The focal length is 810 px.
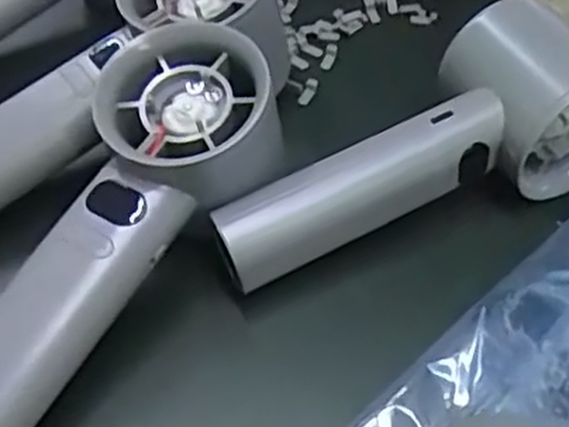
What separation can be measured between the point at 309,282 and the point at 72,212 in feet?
0.268

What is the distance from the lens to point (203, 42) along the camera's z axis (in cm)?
27.6

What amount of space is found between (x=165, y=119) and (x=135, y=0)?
2.36 inches

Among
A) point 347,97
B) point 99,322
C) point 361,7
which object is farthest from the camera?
point 361,7

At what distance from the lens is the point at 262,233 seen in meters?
0.267

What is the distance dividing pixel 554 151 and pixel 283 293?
11.6cm

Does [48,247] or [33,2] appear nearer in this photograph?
[48,247]

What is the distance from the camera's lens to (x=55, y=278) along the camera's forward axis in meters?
0.250

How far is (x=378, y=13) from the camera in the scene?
0.375m

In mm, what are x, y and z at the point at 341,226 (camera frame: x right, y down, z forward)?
(19, 4, 275)

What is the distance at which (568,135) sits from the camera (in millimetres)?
299

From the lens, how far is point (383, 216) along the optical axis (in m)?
0.281

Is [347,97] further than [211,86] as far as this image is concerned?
Yes

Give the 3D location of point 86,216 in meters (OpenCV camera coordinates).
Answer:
(-0.062, 0.001, 0.260)

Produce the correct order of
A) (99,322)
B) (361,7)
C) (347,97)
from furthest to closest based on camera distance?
(361,7) → (347,97) → (99,322)

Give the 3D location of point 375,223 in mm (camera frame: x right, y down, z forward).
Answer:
(32, 3, 282)

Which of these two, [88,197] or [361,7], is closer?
[88,197]

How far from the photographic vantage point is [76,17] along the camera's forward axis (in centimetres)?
36.6

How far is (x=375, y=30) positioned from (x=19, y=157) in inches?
6.61

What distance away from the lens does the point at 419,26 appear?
1.204 ft

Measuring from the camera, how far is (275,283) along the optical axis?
28.1cm

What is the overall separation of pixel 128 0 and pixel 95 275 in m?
0.110

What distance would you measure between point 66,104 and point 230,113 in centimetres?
7.1
